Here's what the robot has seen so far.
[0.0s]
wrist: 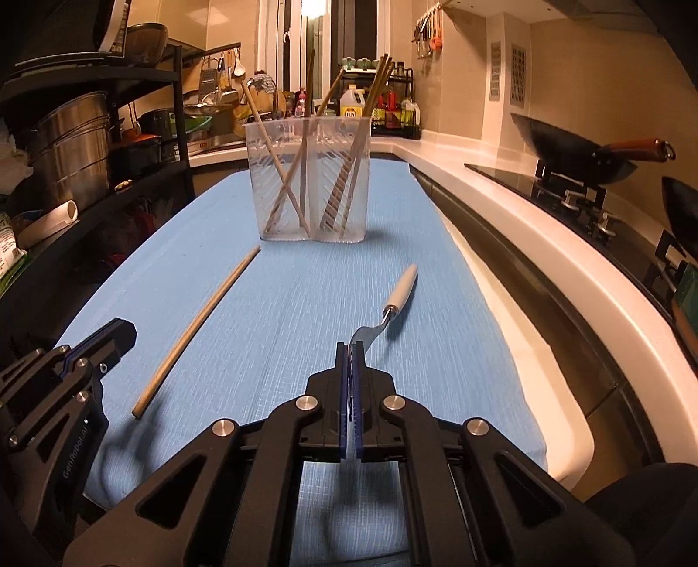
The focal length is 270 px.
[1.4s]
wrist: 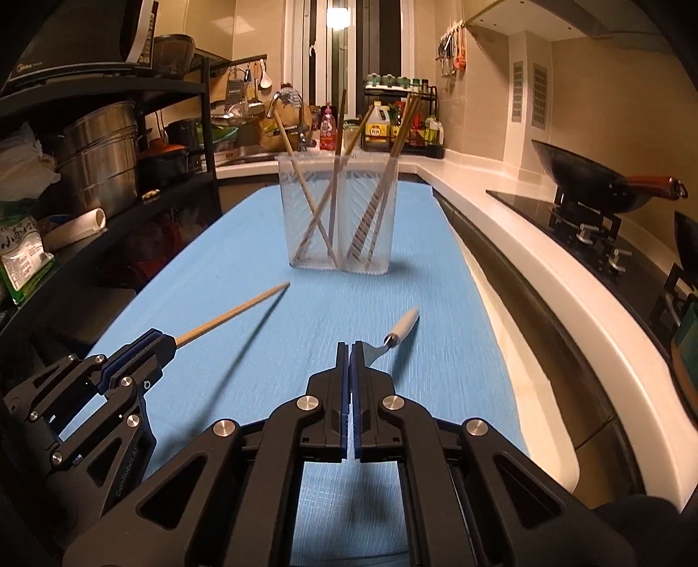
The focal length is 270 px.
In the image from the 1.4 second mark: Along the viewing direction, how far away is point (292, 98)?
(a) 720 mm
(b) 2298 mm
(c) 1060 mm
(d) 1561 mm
(c)
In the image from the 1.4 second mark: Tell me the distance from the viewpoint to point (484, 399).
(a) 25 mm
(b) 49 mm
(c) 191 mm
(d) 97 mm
(c)
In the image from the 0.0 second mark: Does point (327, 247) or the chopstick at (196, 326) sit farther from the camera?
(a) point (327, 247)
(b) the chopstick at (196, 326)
(a)
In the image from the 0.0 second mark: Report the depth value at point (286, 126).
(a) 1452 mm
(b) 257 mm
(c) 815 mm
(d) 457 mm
(b)
